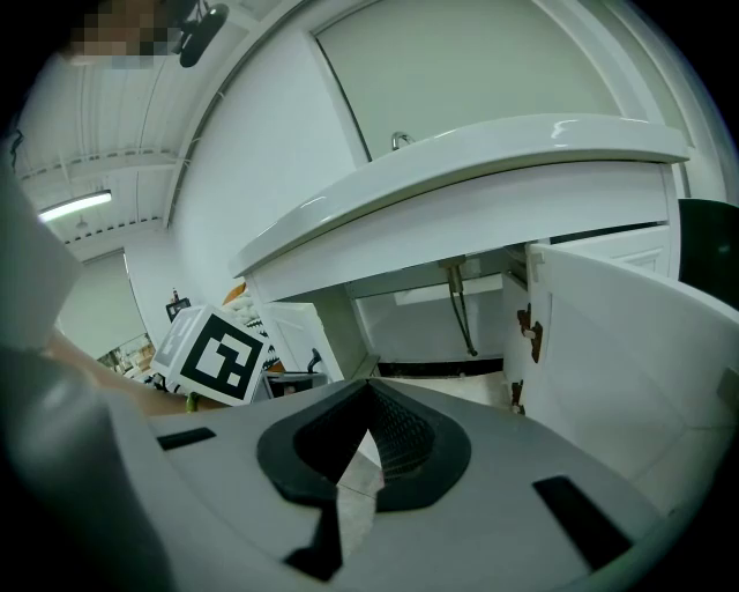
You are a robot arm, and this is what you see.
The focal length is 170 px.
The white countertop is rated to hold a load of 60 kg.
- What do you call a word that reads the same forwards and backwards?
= A palindrome
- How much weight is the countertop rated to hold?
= The countertop is rated to hold 60 kg.
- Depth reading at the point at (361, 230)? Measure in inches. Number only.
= 10.1
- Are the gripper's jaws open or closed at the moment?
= The gripper is partly open, with a gap visible between its jaws.
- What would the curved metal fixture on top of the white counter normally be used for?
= Running water into a sink
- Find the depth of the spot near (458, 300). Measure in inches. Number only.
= 24.4
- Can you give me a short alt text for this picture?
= Gripper facing an open white under-sink cabinet
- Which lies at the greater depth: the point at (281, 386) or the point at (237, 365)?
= point at (281, 386)
